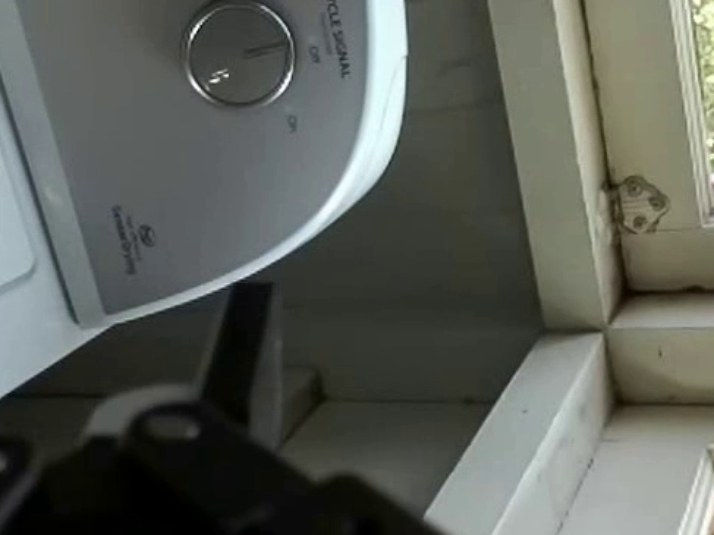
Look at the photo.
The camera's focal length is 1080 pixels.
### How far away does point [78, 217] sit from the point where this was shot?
0.50 meters

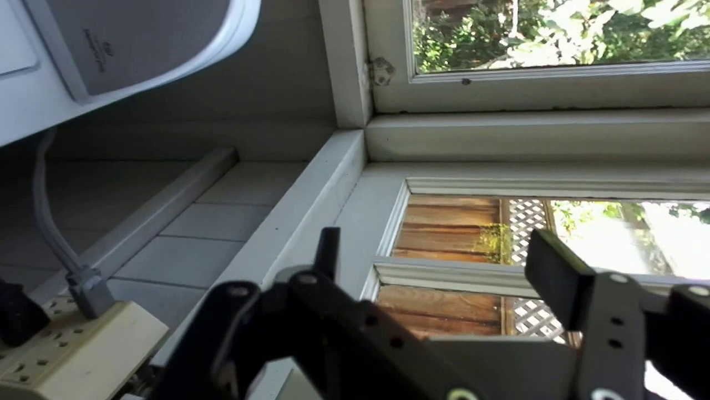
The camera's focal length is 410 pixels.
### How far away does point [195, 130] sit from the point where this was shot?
0.69 meters

